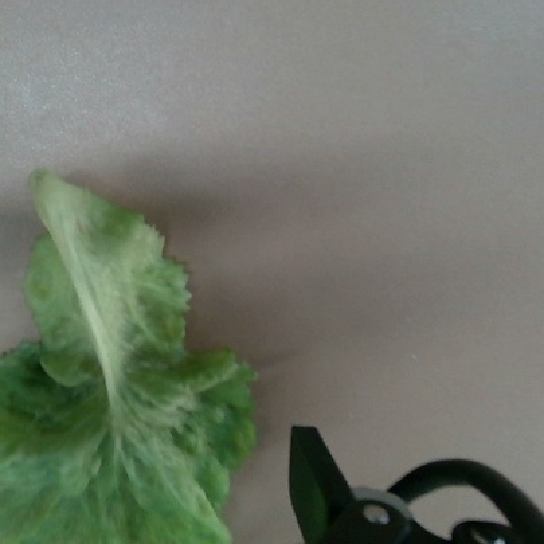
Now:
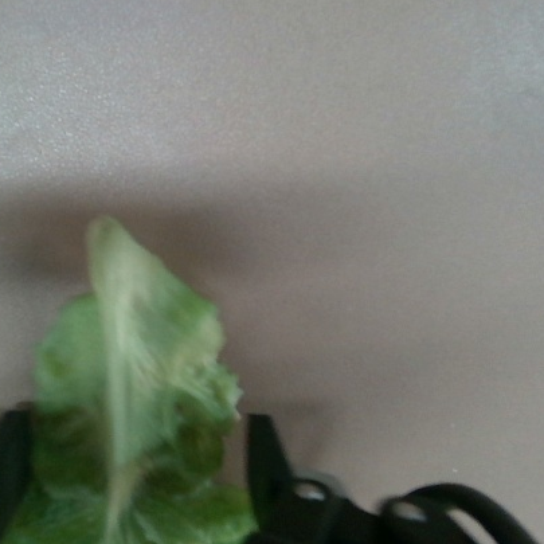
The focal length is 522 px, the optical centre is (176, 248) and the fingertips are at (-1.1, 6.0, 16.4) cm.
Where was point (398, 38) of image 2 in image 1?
[339, 10]
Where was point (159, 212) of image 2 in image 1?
[158, 167]
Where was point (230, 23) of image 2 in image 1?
[201, 12]
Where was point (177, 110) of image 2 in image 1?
[166, 85]
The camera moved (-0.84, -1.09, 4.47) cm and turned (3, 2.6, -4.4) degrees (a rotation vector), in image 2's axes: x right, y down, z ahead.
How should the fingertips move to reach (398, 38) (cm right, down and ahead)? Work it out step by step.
Same point in image 1: (339, 10)
Lens distortion: small
With the camera's turn undone = (339, 10) rotated by (-3, -2.6, 4.4) degrees = (326, 57)
Shift in x = 326 - 398 = -72 px
Pixels from centre = 326 - 176 = 150 px
Depth = (focal length × move right - pixels from centre × move ahead) / shift = (522 × (-0.84) - 150 × 4.47) / (-72) = (-438.48 - 670.5) / (-72) = -1108.98 / (-72) = 15.4 cm
Right of the camera = (x - centre x) × depth / focal length = (398 - 176) × 15.4 / 522 = 6.5 cm
Down from the camera = (y - centre y) × depth / focal length = (38 - 248) × 15.4 / 522 = -6.2 cm
Offset = (right, down, depth) - fingertips = (6.5, -6.2, 15.4) - (-1.1, 6.0, 16.4) = (7.6, -12.2, -1.0) cm
Between the fingers? no
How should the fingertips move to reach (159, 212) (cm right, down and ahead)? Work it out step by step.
Same point in image 1: (158, 167)
Lens distortion: small
With the camera's turn undone = (158, 167) rotated by (-3, -2.6, 4.4) degrees = (140, 193)
Shift in x = 140 - 159 = -19 px
Pixels from centre = 140 - 176 = -36 px
Depth = (focal length × move right - pixels from centre × move ahead) / shift = (522 × (-0.84) - (-36) × 4.47) / (-19) = (-438.48 - (-160.92)) / (-19) = -277.56 / (-19) = 14.6 cm
Right of the camera = (x - centre x) × depth / focal length = (159 - 176) × 14.6 / 522 = -0.5 cm
Down from the camera = (y - centre y) × depth / focal length = (212 - 248) × 14.6 / 522 = -1.0 cm
Offset = (right, down, depth) - fingertips = (-0.5, -1.0, 14.6) - (-1.1, 6.0, 16.4) = (0.6, -7.0, -1.8) cm
Between the fingers? no
